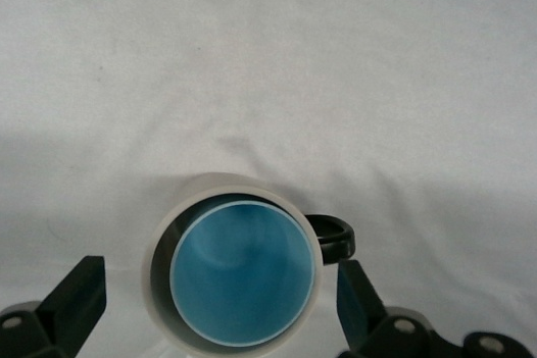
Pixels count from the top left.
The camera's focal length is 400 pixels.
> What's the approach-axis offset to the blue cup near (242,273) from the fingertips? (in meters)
0.095 meters.
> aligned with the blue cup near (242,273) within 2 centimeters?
no
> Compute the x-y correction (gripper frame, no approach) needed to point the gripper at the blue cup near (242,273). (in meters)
0.007 meters to the right, 0.043 meters down.
